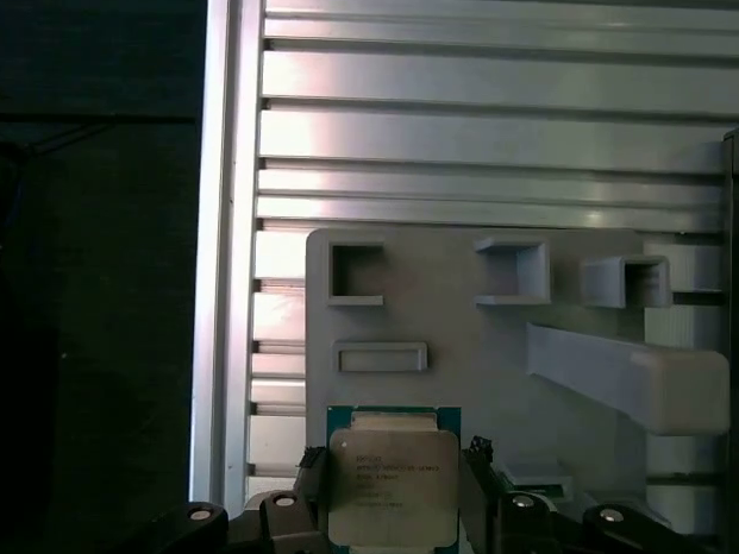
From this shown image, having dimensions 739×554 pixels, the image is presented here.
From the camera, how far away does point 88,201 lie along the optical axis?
1.14m

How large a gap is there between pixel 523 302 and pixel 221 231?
0.629ft

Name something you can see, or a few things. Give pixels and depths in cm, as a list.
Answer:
- small square cpu [393, 490]: 15.2 cm
- grey plastic fixture plate [462, 347]: 30.0 cm

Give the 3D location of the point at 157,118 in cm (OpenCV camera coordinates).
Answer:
(-51.4, -38.6, 113.5)

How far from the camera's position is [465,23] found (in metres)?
0.31

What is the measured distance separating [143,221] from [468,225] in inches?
40.73

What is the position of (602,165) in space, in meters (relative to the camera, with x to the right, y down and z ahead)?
(0.154, -0.073, 0.312)

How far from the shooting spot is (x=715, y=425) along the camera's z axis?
162 mm

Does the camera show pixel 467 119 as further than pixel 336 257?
Yes

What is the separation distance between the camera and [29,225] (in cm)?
113.3

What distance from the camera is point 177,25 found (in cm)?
115.4

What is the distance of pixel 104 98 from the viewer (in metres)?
1.15

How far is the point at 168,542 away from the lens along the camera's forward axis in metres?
0.09

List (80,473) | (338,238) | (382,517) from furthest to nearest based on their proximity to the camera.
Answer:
(80,473)
(338,238)
(382,517)

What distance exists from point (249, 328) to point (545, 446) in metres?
0.20

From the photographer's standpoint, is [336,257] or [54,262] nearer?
[336,257]

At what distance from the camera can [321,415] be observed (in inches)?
11.65

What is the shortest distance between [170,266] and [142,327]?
16.1 centimetres
